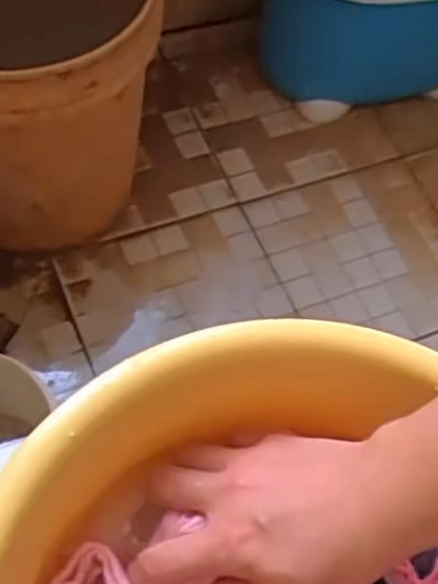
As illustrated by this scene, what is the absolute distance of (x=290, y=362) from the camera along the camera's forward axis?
0.388 meters

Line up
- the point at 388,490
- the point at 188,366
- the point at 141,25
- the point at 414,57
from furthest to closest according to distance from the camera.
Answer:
the point at 414,57, the point at 141,25, the point at 188,366, the point at 388,490

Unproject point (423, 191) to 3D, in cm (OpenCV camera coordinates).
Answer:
(33.2, -16.1, 117.9)

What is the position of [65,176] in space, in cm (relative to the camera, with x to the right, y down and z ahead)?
(-18.2, -13.6, 85.2)

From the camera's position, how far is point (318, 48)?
1.099 m

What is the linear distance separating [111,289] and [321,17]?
0.482 meters

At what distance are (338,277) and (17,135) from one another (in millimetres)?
525

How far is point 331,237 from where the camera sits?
110.8cm

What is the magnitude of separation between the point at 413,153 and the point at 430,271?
0.223m

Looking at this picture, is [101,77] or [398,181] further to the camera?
[398,181]

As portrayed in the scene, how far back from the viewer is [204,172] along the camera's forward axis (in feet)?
3.694

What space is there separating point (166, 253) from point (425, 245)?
40.7 cm

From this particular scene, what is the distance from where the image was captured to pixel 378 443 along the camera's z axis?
342 mm

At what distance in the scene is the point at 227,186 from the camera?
112.1cm

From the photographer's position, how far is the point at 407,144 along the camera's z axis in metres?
1.217

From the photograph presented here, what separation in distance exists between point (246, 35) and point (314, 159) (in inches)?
10.18

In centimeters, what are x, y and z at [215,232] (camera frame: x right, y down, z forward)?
(-0.5, -8.7, 106.9)

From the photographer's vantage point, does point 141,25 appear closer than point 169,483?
No

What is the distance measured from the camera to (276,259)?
1.071 metres

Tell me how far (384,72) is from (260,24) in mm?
228

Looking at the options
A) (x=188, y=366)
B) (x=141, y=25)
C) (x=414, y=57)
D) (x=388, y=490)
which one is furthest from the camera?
(x=414, y=57)

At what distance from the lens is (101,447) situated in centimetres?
36.0

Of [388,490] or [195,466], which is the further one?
[195,466]
